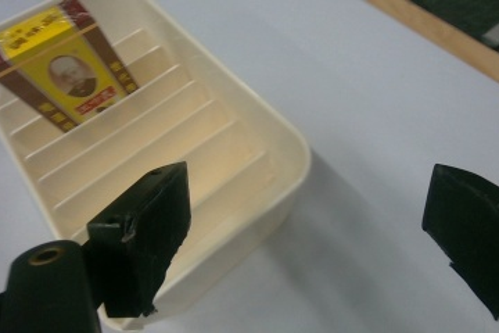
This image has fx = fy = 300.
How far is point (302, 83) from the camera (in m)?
0.300
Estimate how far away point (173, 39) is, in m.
0.218
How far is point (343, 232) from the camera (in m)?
0.234
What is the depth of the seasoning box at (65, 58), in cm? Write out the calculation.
Actual span ≈ 5.7 cm
Opposite edges: (14, 93), (102, 34)
Apparent span = √((102 - 14)² + (93 - 34)²) = 106 px
Depth = focal length · actual span / apparent span = 300 · 5.7 / 106 = 16.1 cm
